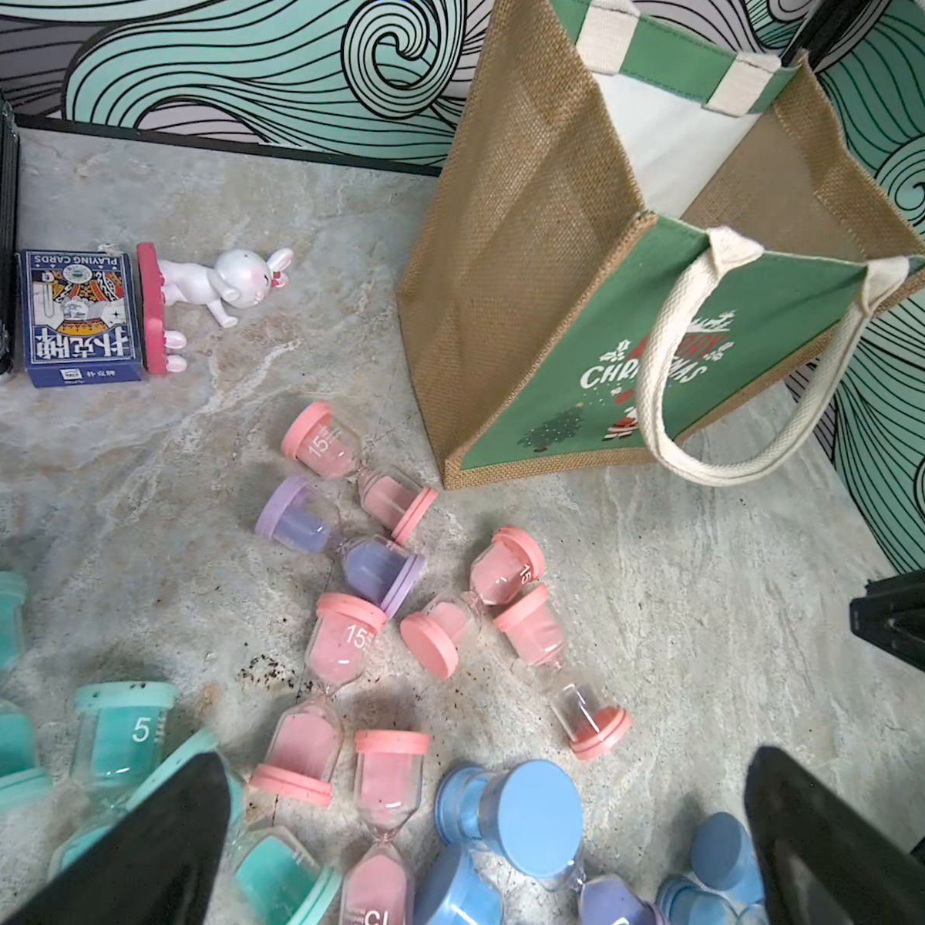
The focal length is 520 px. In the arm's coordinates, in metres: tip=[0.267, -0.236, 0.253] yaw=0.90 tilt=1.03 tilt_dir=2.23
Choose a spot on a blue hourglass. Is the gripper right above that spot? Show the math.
Blue hourglass: pixel (509, 815)
Spot straight below the gripper: (329, 778)
Offset right in the picture ≈ 0.077 m
Offset up in the picture ≈ -0.014 m
Picture right, in the arm's axes = (cos(yaw), sin(yaw)) = (cos(0.90), sin(0.90)) = (0.622, 0.783)
Picture up, in the arm's axes = (-sin(yaw), cos(yaw)) = (-0.783, 0.622)
Move = offset right * picture right + offset up * picture up = 0.077 * (0.622, 0.783) + (-0.014) * (-0.783, 0.622) = (0.059, 0.052) m
Goal = tip + move = (0.267, -0.236) + (0.059, 0.052) = (0.326, -0.184) m
Length of the move = sqrt(0.059^2 + 0.052^2) = 0.079 m
Lined up (within 0.02 m)? 0.079 >= 0.02, so no
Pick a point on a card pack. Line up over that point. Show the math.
Card pack: pixel (79, 315)
Spot straight below the gripper: (329, 778)
Offset right in the picture ≈ -0.189 m
Offset up in the picture ≈ 0.242 m
Picture right, in the arm's axes = (cos(yaw), sin(yaw)) = (cos(0.90), sin(0.90)) = (0.622, 0.783)
Picture up, in the arm's axes = (-sin(yaw), cos(yaw)) = (-0.783, 0.622)
Move = offset right * picture right + offset up * picture up = -0.189 * (0.622, 0.783) + 0.242 * (-0.783, 0.622) = (-0.307, 0.003) m
Goal = tip + move = (0.267, -0.236) + (-0.307, 0.003) = (-0.040, -0.233) m
Length of the move = sqrt((-0.307)^2 + 0.003^2) = 0.307 m
Lined up before the move (within 0.02 m)? 0.307 >= 0.02, so no
